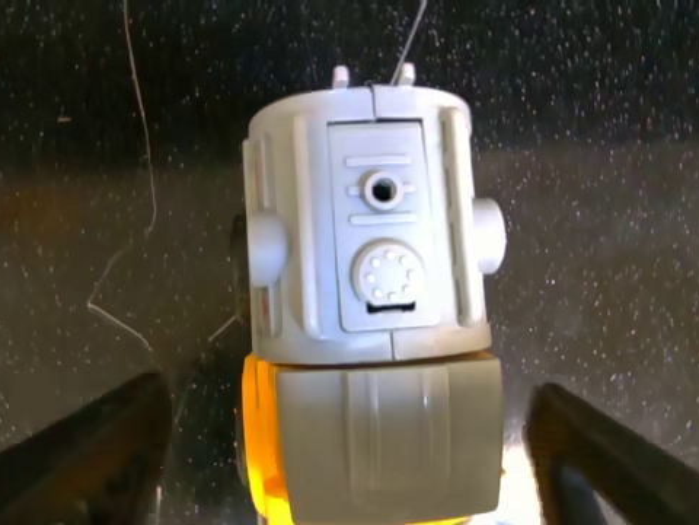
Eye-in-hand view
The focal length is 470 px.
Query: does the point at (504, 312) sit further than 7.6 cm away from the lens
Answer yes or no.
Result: yes
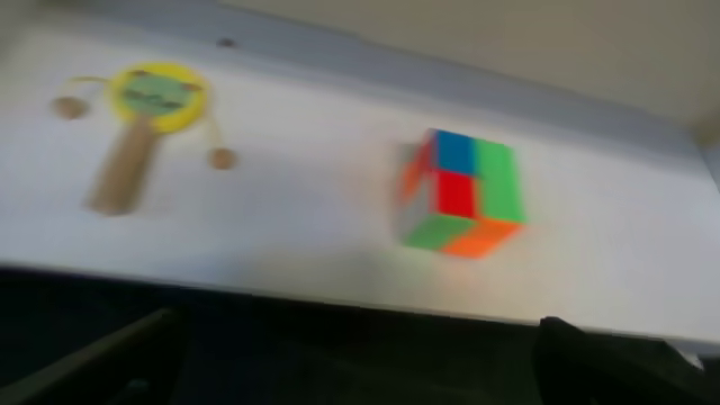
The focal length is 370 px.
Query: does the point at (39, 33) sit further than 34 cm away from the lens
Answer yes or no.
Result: no
